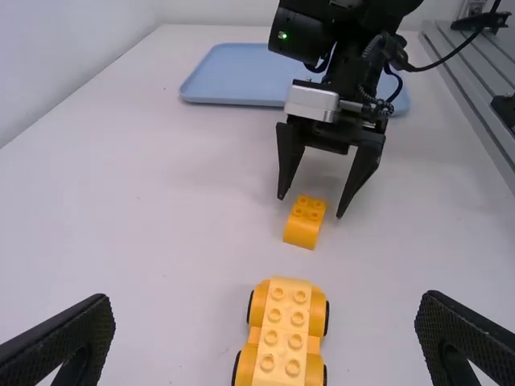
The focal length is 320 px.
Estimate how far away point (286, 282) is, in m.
0.237
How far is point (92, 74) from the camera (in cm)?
63.3
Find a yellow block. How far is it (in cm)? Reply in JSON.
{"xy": [306, 216], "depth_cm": 30.5}
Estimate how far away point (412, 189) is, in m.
0.365
